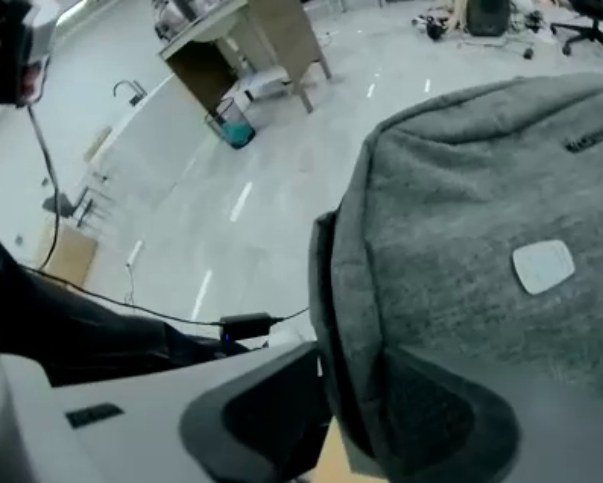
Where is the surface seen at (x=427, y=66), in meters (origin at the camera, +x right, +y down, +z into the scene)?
(0.688, -1.050, 1.013)

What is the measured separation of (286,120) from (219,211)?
2.296ft

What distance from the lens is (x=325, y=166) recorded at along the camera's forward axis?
1028 millimetres

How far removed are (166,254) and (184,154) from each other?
37.88 inches

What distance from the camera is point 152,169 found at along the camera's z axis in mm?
1779

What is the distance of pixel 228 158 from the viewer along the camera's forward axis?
60.96 inches

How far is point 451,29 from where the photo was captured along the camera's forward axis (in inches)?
42.82

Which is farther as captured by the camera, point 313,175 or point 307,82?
point 307,82

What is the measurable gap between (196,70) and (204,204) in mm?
1026

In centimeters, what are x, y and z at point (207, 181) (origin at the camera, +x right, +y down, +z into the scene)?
(-65.4, -40.3, 156.2)

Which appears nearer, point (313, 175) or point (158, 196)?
point (313, 175)

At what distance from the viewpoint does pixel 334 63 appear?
149.9 centimetres

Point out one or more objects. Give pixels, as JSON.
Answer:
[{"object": "backpack", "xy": [594, 243]}]

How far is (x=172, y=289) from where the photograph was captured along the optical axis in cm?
127.2

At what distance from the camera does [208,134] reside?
6.536 ft

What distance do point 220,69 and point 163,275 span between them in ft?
5.055

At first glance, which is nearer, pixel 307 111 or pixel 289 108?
pixel 307 111

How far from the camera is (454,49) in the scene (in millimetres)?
977
